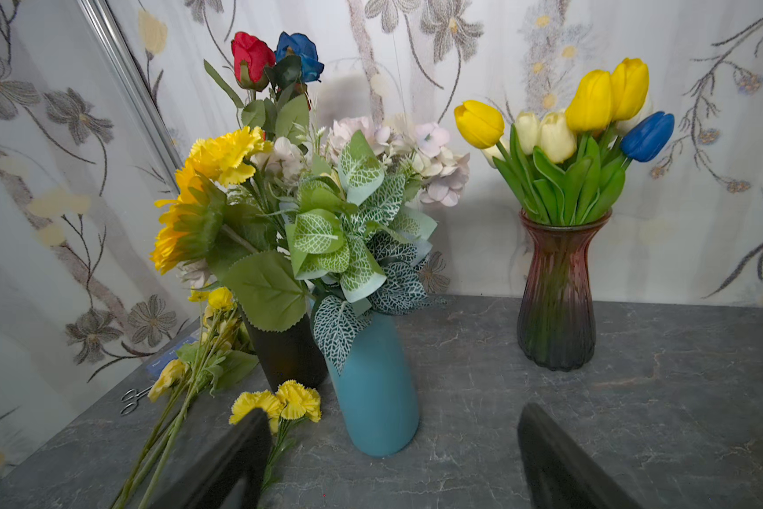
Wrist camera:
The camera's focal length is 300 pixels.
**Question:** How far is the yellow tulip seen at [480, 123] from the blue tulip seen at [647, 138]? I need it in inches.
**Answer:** 6.7in.

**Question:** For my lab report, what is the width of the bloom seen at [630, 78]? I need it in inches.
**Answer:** 1.2in.

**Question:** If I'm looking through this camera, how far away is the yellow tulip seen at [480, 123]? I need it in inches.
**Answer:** 10.2in.

